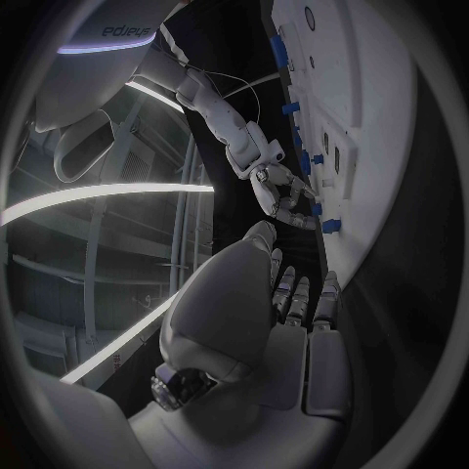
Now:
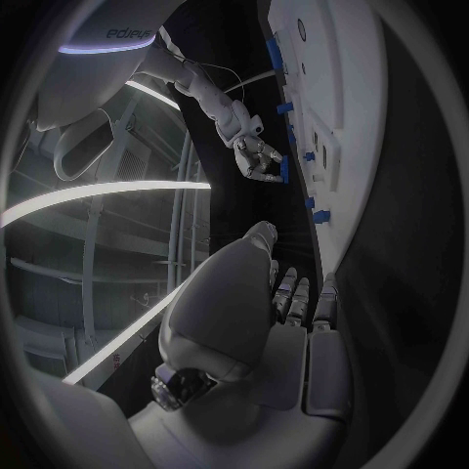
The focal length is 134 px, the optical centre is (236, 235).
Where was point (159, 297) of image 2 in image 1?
[161, 299]
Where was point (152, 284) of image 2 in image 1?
[155, 286]
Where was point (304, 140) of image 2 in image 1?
[311, 143]
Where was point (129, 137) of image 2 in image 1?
[133, 139]
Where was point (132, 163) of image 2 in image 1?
[136, 165]
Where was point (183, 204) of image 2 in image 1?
[186, 207]
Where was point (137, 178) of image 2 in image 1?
[141, 180]
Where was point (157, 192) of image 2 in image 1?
[161, 195]
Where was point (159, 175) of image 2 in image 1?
[163, 177]
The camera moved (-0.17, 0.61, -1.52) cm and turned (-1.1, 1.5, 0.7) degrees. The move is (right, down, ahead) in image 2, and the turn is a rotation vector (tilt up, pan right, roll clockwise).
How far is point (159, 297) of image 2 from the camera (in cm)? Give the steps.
Same point in image 1: (161, 299)
Lens distortion: too large to triangulate
Estimated depth ≈ 214.9 cm
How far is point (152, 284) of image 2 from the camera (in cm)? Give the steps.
Same point in image 1: (155, 286)
Lens distortion: too large to triangulate
Estimated depth ≈ 207.3 cm
